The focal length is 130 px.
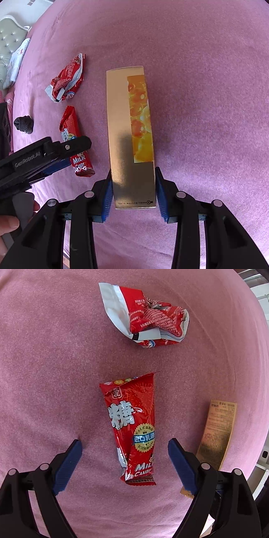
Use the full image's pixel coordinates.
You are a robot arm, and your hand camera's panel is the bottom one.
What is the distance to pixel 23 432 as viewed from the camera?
0.084 m

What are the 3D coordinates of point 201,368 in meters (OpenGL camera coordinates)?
(0.079, 0.041, -0.131)

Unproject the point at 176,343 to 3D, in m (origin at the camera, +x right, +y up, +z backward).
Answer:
(0.045, 0.063, -0.119)

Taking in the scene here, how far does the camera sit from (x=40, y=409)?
89 mm

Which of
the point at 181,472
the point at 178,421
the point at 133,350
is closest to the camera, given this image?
the point at 181,472

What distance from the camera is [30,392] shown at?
0.277ft

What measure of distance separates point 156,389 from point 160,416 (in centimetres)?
2.6

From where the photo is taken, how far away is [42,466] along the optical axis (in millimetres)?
60

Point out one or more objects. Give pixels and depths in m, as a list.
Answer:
- pink bed cover (31,393): 0.085 m
- red milk candy wrapper (132,428): 0.091 m

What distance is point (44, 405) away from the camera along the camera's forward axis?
9.0 centimetres

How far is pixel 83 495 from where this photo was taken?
0.348 ft

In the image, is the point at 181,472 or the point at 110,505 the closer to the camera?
the point at 181,472

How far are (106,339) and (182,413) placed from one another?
0.104 meters

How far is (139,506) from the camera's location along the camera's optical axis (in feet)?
0.421

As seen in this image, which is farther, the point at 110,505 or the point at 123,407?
the point at 110,505

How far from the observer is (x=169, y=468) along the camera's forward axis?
0.434ft

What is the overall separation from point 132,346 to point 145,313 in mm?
33

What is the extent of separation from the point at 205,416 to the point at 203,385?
1.50 inches
